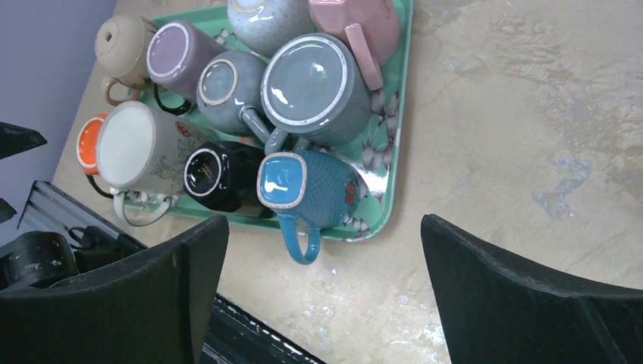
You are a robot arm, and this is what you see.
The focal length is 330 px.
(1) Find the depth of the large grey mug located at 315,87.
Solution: Approximately 314 millimeters.
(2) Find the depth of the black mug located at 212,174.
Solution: Approximately 314 millimeters.
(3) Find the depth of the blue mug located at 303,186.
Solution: Approximately 282 millimeters.
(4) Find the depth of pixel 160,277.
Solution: Approximately 90 millimeters.
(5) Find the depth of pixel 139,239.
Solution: Approximately 503 millimeters.
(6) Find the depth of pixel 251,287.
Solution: Approximately 416 millimeters.
